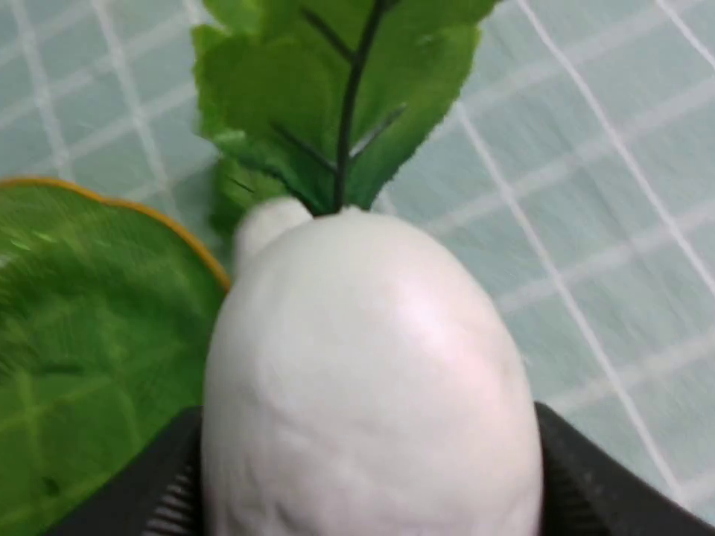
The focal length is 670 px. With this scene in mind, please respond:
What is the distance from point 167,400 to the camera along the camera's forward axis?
29.5cm

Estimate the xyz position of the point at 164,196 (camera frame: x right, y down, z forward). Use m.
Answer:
(-0.096, -0.035, 0.334)

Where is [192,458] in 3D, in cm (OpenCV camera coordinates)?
(-2.4, 2.8, 9.7)

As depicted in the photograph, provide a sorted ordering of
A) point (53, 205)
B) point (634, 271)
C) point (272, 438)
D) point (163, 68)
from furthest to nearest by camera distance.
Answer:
1. point (163, 68)
2. point (53, 205)
3. point (634, 271)
4. point (272, 438)

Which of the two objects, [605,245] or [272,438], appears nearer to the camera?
[272,438]

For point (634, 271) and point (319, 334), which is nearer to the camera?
point (319, 334)

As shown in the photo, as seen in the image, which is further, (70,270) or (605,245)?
(70,270)

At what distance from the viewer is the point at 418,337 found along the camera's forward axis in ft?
0.31

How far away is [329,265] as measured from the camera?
3.96 inches

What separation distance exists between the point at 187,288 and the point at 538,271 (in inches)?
6.04

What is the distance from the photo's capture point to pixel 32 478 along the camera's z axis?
0.30m

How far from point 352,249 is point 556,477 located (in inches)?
1.71

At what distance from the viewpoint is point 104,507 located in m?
0.08

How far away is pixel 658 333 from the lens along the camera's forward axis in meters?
0.26

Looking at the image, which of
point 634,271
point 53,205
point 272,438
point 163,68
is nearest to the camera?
point 272,438

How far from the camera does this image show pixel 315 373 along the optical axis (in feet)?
0.30

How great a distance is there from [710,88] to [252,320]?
0.26 metres

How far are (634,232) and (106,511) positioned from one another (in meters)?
0.24

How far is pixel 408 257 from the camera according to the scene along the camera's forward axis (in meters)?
0.10

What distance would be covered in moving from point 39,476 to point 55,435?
0.02 m

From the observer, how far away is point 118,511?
0.08m

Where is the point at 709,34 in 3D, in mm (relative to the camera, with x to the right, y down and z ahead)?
(149, -99, 293)

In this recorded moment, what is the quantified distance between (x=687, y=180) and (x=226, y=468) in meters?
0.24
